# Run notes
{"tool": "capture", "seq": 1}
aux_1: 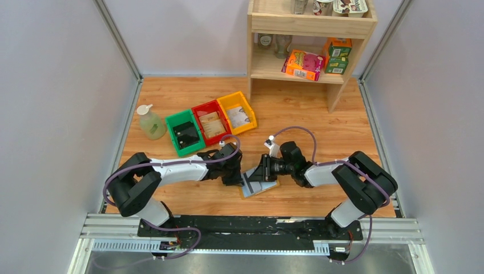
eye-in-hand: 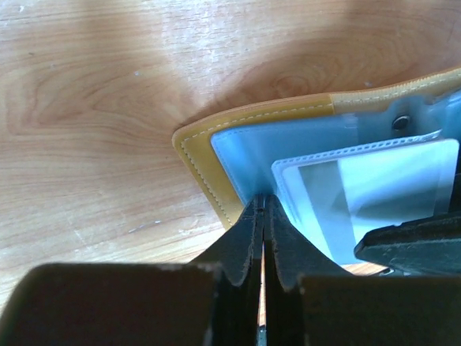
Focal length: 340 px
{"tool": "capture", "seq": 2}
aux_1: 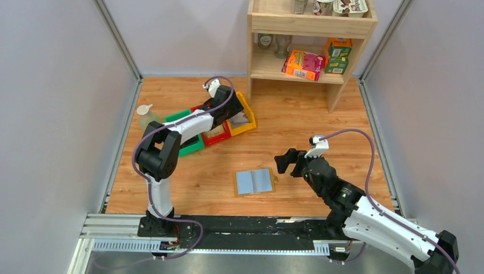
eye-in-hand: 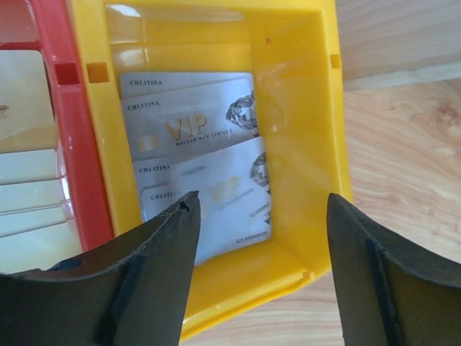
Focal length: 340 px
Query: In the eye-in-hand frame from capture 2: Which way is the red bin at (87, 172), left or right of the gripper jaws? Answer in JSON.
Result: {"answer": "left"}
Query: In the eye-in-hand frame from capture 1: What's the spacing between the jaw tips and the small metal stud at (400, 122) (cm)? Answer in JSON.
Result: {"answer_cm": 6.5}
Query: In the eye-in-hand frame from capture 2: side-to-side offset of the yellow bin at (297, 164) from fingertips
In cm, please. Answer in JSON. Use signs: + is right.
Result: {"right_cm": 2.0}
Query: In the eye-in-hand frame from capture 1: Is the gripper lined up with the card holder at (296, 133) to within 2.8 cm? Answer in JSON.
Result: {"answer": false}
